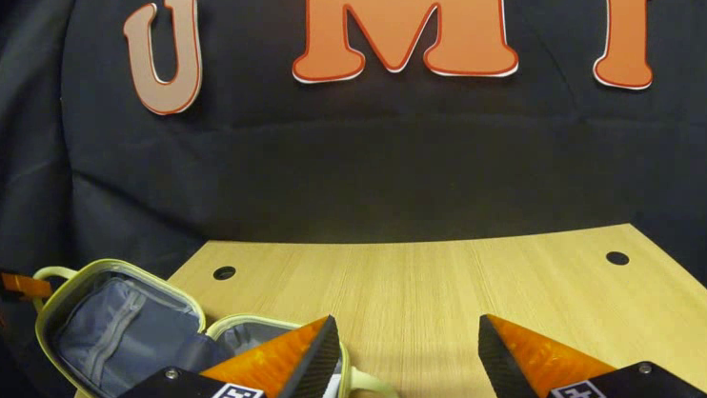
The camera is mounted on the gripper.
Operator: Okay, point column 256, row 299 versus point column 435, row 17: which one's closer to the camera?
Robot: The nearer one is point column 435, row 17.
Operator: Point column 383, row 247 or the light wooden table at column 418, row 295, which one's closer?
Robot: The light wooden table at column 418, row 295 sits closer.
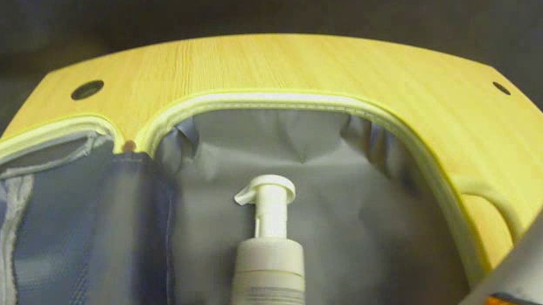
Operator: Okay, the open suitcase at column 391, row 218 versus point column 83, row 100: which one's closer to the camera?
Robot: The nearer one is the open suitcase at column 391, row 218.
Operator: Point column 177, row 273 or point column 449, row 56, which one's closer?
Robot: Point column 177, row 273 sits closer.
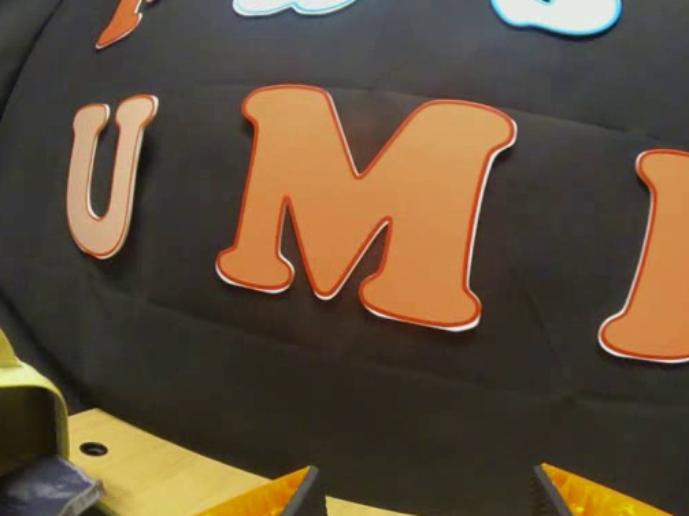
Operator: Okay, point column 363, row 279 versus point column 276, row 492: which one's closer to the camera?
Robot: The nearer one is point column 276, row 492.
Operator: Point column 282, row 54 or point column 82, row 296, which one's closer?
Robot: Point column 282, row 54 sits closer.
